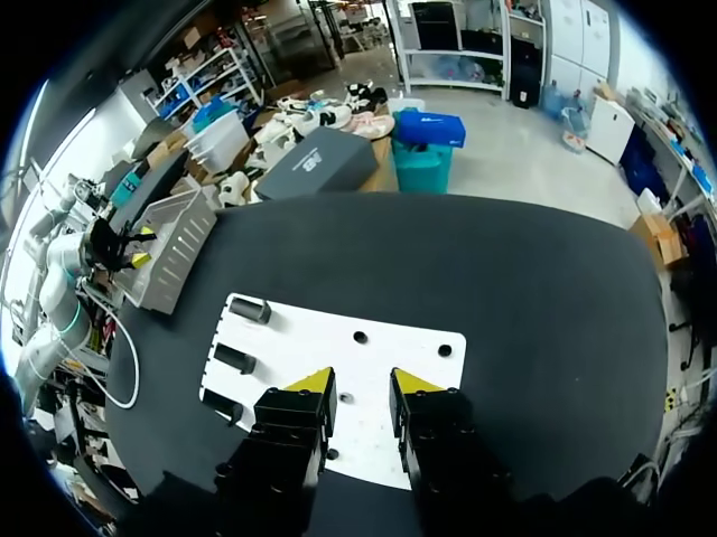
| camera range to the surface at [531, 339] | 189 mm. |
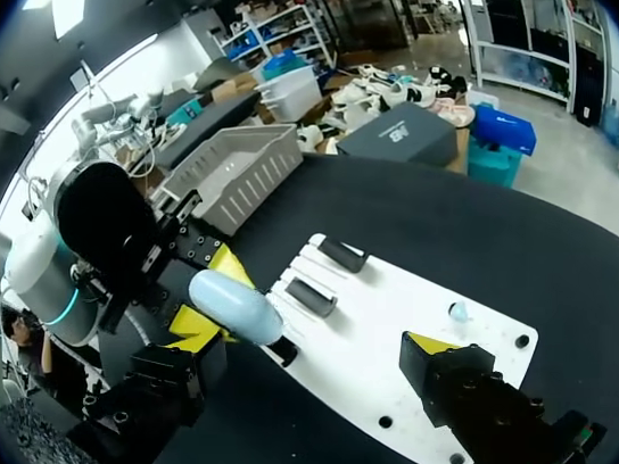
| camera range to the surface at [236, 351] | 262 mm. |
